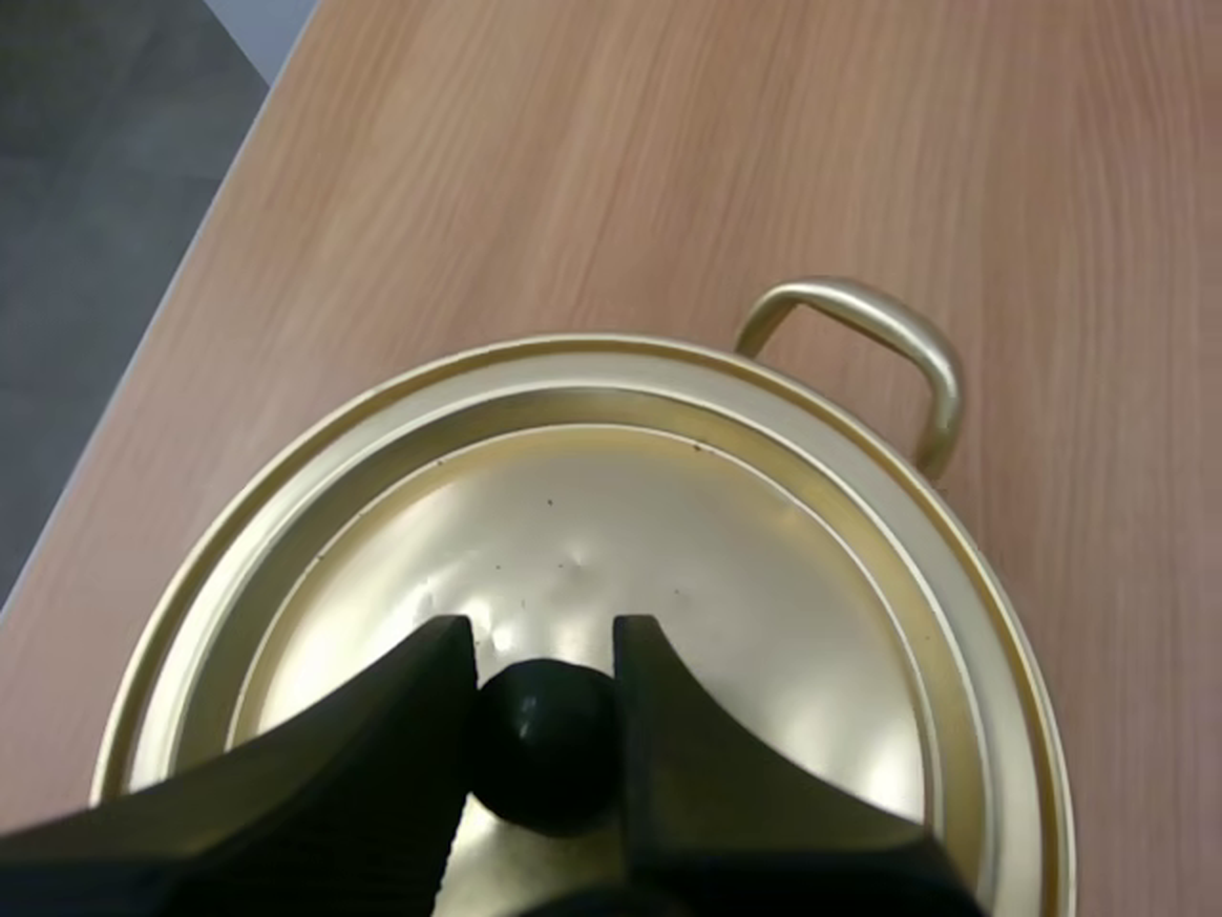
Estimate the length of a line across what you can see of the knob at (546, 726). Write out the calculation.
Real span ≈ 2.6 cm
Edge pixels: (546, 660), (546, 833)
Span in the image = 833 − 660 = 173 px
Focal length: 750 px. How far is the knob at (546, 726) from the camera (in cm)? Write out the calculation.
Distance = focal length × real span ÷ span in the image = 750 × 2.6 ÷ 173 = 11.3 cm
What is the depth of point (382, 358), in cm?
27.0
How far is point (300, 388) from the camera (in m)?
0.270
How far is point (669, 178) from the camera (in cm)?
27.9
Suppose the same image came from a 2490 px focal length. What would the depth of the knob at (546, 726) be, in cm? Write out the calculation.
Distance = focal length × real span ÷ span in the image = 2490 × 2.6 ÷ 173 = 37.4 cm
